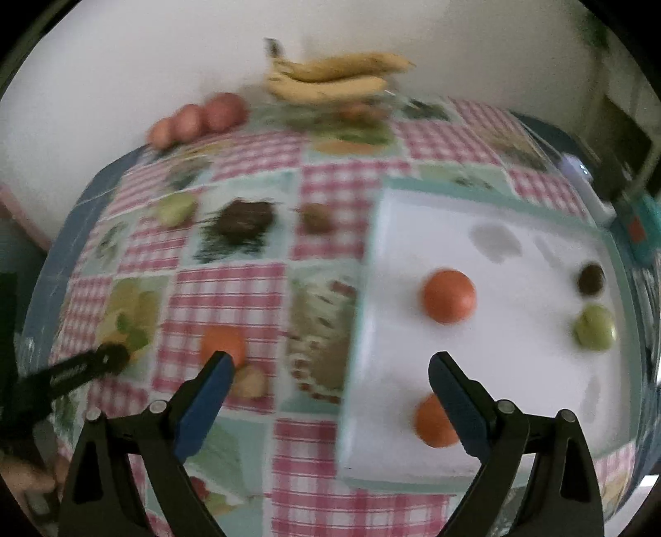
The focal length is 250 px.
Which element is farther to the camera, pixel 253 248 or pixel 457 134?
pixel 457 134

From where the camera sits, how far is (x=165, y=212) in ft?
0.77

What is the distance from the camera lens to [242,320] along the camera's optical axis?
0.644ft

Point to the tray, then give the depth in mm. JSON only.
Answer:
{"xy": [517, 371], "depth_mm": 145}

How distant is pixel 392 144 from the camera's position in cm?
27.1

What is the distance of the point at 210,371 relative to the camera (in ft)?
0.28

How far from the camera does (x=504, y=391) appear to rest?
0.14 m

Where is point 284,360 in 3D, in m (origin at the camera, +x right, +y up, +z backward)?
(-0.033, -0.056, -0.178)

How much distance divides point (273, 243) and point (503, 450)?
223mm

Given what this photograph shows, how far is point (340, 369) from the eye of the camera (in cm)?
17.0

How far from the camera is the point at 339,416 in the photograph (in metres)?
0.15

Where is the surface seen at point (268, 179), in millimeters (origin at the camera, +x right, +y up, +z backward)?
(-70, 121, -269)

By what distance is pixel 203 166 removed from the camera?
0.31 m

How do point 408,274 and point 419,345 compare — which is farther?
point 408,274

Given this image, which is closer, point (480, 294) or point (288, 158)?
point (480, 294)

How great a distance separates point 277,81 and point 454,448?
0.43m

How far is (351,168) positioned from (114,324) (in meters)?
0.33

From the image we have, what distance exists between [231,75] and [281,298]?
18.50 inches
